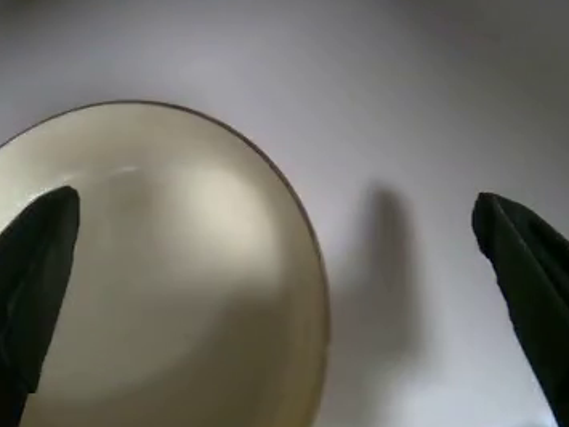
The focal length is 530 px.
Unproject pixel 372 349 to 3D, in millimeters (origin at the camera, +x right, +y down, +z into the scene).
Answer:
(27, 42, 165)

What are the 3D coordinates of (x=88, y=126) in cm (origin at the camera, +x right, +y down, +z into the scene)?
(-6.4, -2.8, 16.5)

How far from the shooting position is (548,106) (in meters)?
0.178

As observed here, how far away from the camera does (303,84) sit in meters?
0.203

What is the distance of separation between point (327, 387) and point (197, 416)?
0.042 metres

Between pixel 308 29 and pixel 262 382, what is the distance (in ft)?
0.446

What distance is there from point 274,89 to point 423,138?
0.060m

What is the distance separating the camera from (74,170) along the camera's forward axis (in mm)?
168

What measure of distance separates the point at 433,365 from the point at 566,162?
2.99 inches

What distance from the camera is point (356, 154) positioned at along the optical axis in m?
0.188

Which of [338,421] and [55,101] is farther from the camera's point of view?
[55,101]

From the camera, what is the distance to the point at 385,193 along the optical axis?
0.181 m

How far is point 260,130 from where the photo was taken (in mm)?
200

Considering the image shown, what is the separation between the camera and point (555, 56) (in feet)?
0.599

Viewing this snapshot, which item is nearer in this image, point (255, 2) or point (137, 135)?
point (137, 135)

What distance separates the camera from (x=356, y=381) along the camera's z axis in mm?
163
